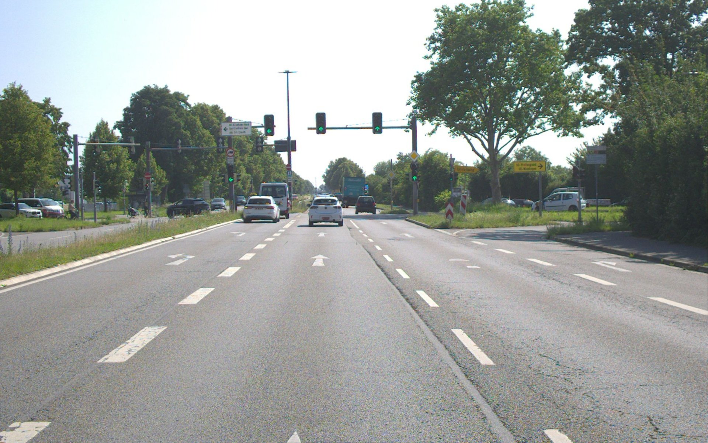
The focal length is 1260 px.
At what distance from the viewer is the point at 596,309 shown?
17.6 m

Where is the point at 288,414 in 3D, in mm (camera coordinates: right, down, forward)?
(-444, 1369, 8826)

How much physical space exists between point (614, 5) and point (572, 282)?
3506 cm

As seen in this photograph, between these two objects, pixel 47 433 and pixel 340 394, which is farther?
pixel 340 394

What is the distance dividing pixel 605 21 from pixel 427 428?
48.8 meters

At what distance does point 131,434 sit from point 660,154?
35.6m

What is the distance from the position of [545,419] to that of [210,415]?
2332 mm

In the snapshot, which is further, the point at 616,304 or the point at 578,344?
the point at 616,304

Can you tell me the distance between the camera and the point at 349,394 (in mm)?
9693

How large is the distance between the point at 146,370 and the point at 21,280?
10.8m

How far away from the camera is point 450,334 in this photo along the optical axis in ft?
45.8

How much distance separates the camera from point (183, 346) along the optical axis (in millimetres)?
12616

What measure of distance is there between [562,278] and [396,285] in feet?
15.0

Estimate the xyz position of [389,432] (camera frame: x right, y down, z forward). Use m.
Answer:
(0.25, 1.40, 8.26)

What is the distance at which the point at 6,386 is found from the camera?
9.96m

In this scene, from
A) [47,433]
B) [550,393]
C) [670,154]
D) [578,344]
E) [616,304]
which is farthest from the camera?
[670,154]

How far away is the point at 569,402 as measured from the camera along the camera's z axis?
31.0ft

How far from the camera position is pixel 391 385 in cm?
1025

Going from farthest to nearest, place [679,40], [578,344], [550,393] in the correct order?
[679,40], [578,344], [550,393]

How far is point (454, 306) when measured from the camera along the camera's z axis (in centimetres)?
1748

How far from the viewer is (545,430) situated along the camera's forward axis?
8.34 m

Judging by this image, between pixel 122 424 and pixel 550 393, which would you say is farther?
pixel 550 393

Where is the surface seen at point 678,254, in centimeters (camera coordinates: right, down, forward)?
(830, 95, 3210)
